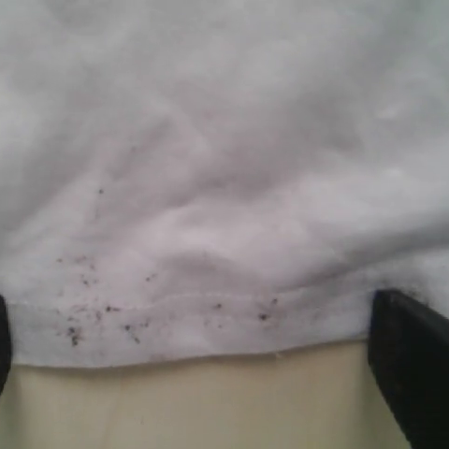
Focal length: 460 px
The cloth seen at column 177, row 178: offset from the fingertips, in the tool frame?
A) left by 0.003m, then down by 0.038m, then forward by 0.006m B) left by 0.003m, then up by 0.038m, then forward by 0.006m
B)
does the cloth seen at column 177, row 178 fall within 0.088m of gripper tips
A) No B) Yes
B)
